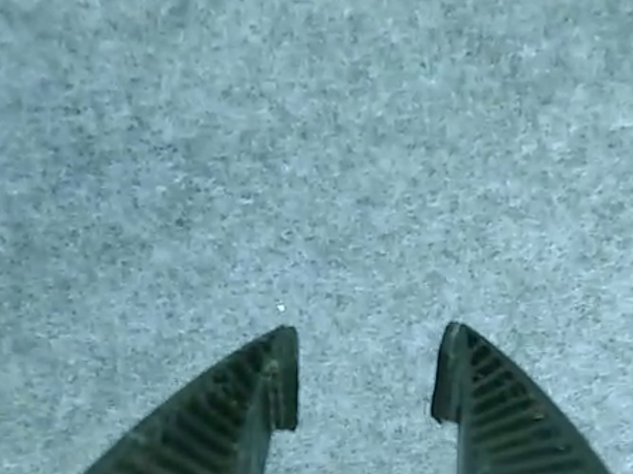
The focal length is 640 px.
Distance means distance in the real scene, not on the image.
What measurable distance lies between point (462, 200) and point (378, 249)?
29 mm

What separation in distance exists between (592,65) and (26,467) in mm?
204

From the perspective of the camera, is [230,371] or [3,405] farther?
[3,405]

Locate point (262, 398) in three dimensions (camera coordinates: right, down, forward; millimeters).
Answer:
(-9, 27, 108)

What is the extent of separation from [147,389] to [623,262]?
15.2cm

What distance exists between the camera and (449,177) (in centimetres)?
18.7

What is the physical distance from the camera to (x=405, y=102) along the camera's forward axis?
18.1 cm

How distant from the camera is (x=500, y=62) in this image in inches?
7.14

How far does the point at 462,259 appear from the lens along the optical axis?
7.61 inches

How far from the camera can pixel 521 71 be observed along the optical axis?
0.183m

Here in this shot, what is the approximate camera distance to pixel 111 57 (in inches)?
6.75

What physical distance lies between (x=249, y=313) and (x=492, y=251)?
2.98 inches

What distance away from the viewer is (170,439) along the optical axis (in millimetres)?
94

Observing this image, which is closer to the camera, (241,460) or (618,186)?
(241,460)

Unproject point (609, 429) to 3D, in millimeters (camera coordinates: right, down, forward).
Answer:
(98, 64, 210)

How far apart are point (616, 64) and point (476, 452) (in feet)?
0.459

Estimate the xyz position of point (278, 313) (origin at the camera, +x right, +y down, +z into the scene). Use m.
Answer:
(-0.011, 0.023, 0.191)

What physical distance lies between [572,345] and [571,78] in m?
0.084

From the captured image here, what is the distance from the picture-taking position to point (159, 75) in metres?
0.173

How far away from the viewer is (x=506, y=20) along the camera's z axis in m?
0.179

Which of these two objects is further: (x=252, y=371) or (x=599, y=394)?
(x=599, y=394)
